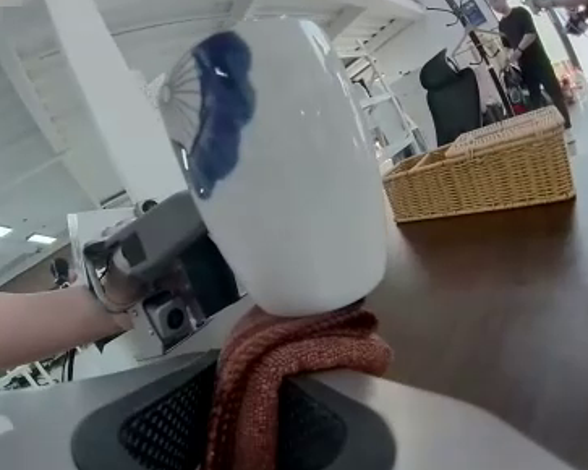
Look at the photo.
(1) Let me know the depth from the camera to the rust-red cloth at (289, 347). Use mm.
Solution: Maybe 81 millimetres.
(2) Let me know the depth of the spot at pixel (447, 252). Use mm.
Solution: Maybe 312 millimetres.
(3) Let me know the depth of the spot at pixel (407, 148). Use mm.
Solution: Maybe 2088 millimetres.
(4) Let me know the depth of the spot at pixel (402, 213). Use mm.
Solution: Maybe 458 millimetres.
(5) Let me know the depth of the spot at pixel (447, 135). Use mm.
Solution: Maybe 1282 millimetres.
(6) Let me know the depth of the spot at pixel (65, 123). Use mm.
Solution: Maybe 1713 millimetres.
